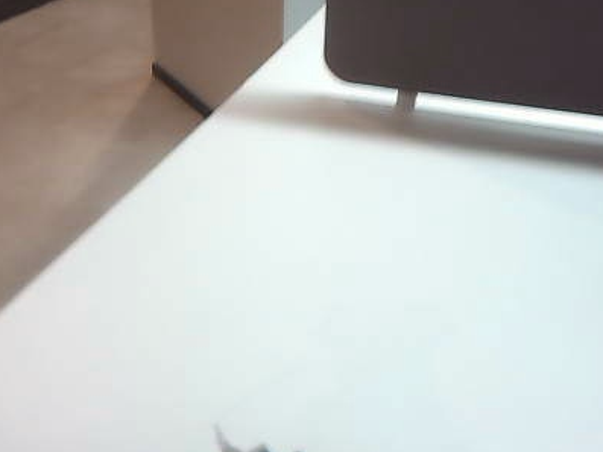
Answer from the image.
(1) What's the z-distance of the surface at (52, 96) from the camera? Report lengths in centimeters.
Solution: 247.6
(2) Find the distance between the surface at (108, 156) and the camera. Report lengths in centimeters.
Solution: 210.2
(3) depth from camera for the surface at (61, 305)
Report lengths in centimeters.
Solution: 44.5
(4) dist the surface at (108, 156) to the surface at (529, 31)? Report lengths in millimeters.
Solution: 1645
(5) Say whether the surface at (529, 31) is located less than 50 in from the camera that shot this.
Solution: yes
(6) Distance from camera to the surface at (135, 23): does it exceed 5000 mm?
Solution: no
